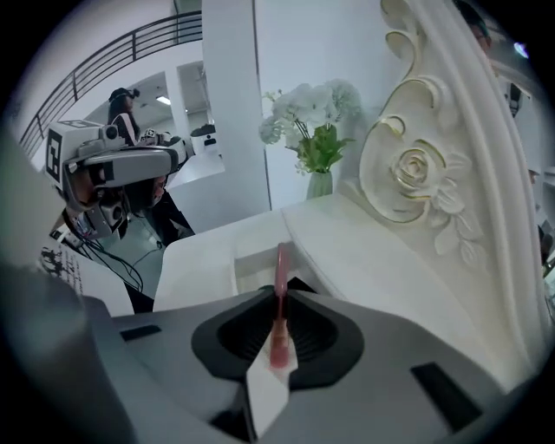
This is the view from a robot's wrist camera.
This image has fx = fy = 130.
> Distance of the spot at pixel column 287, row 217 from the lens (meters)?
Somewhere near 0.205 m.
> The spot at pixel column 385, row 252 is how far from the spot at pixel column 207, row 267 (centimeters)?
My estimate is 31.0 cm.
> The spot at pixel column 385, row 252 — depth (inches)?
The camera is 5.5 in from the spot at pixel column 385, row 252.
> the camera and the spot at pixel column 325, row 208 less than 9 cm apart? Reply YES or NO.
NO
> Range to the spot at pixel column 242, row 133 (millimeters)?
About 568 mm.
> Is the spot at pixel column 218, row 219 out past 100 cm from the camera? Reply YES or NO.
NO
